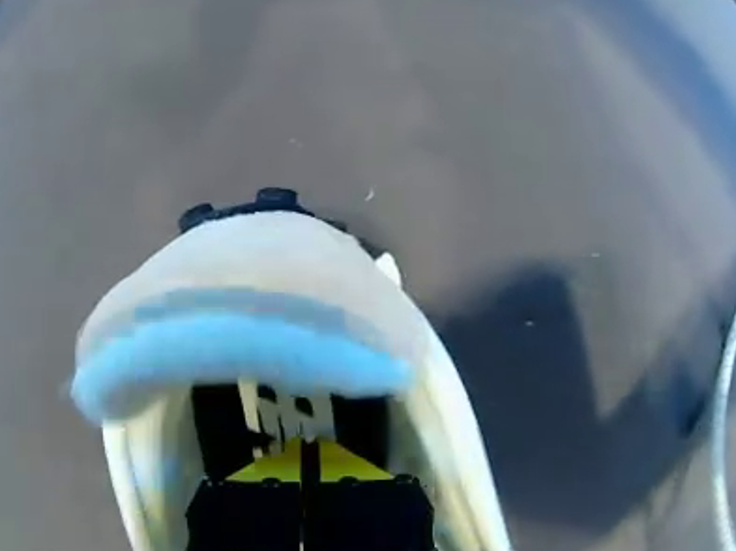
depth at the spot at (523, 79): 7 in
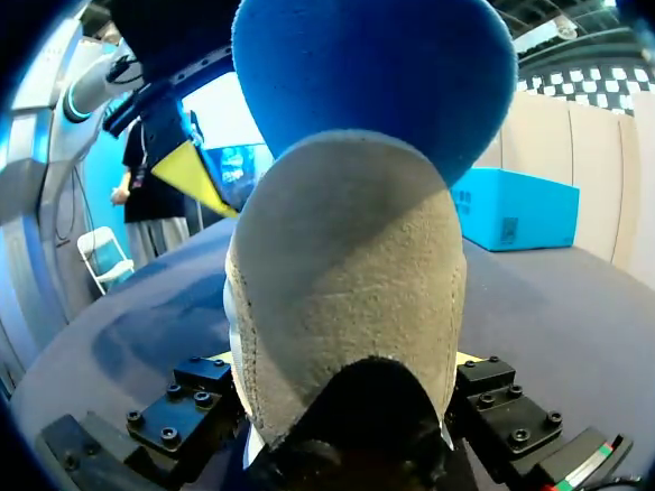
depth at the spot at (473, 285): 9 in
